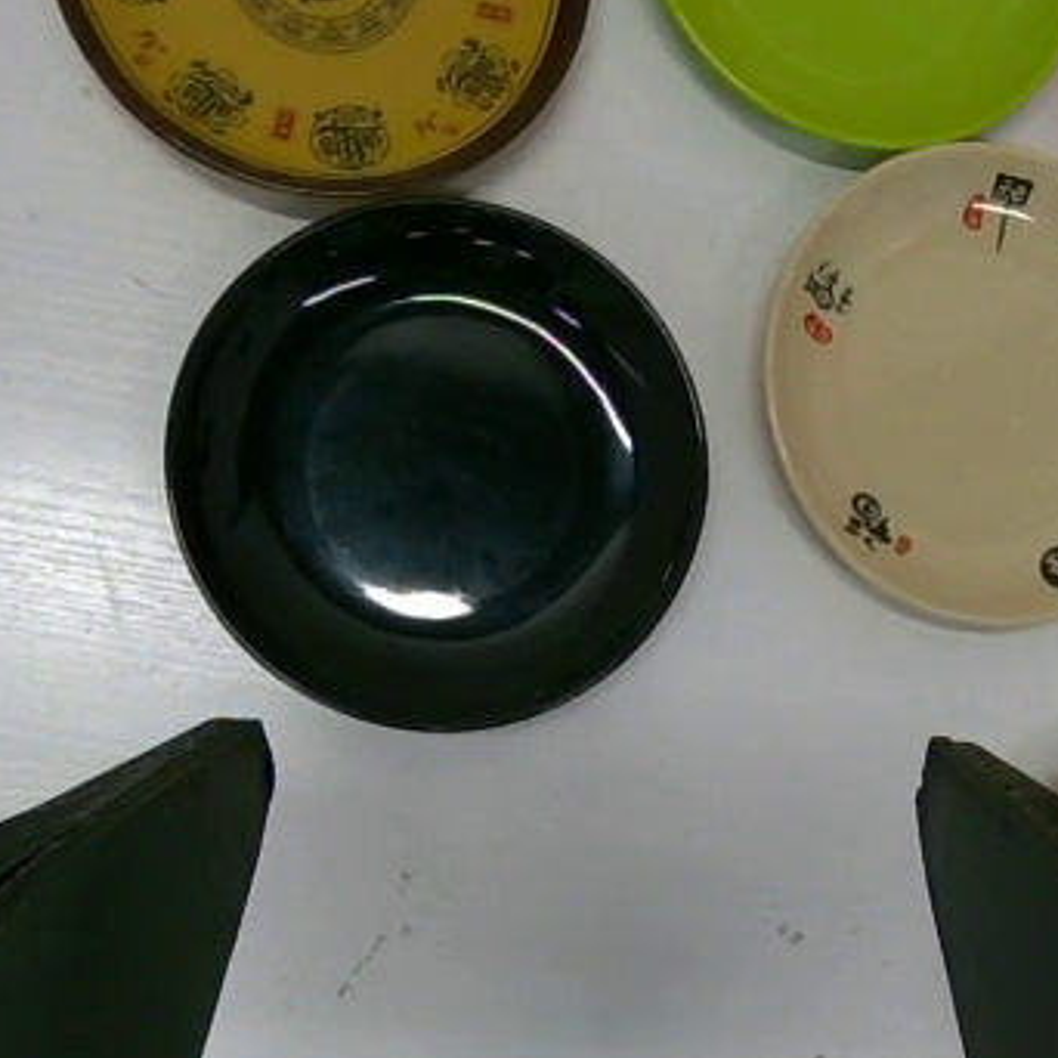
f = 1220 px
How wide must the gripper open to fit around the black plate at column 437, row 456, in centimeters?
Maybe 14.8 centimeters.
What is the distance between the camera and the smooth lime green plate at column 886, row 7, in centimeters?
Somewhere near 38.6 centimeters.
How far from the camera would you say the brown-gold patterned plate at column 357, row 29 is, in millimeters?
Roughly 351 millimeters.
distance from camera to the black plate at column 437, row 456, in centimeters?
The black plate at column 437, row 456 sits about 35.1 centimeters away.
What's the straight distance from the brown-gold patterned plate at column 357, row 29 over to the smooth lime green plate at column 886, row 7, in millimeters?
Best guess: 167 millimeters.
